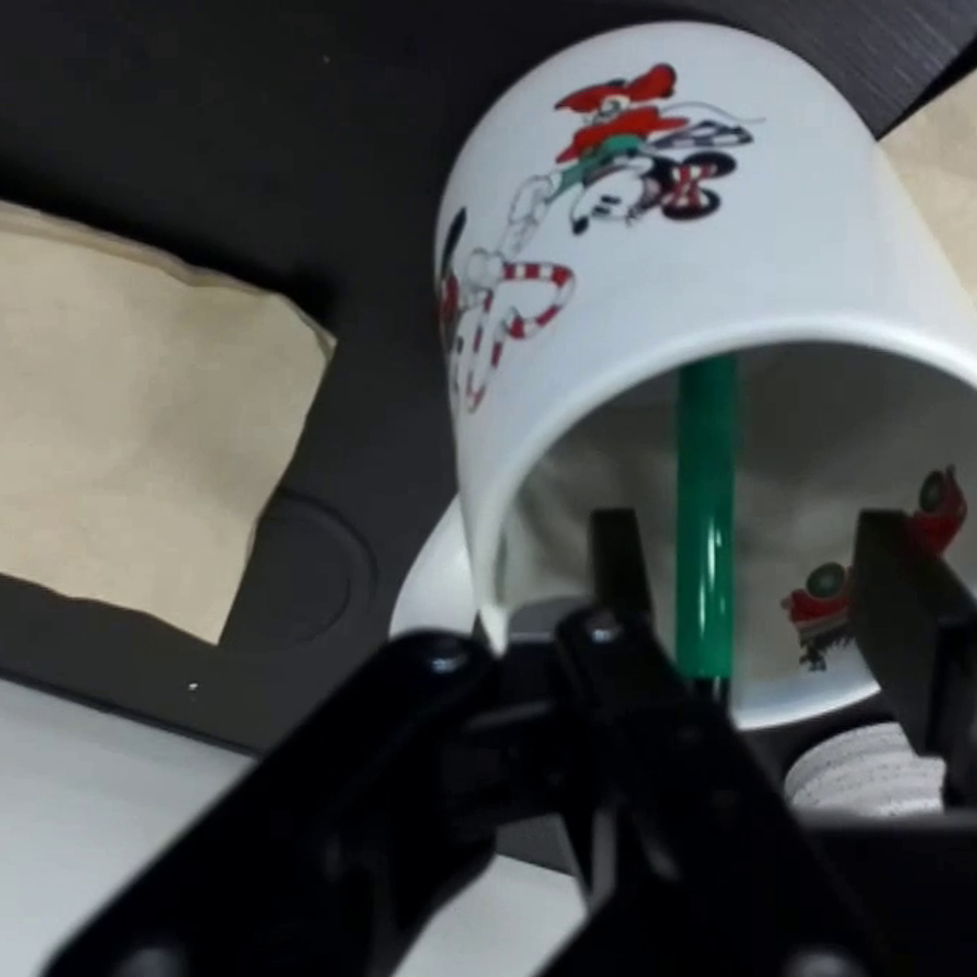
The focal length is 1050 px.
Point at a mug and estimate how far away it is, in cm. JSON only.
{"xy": [683, 224], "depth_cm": 16.1}
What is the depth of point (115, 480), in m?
0.25
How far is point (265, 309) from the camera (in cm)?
22.4
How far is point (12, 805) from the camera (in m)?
0.40
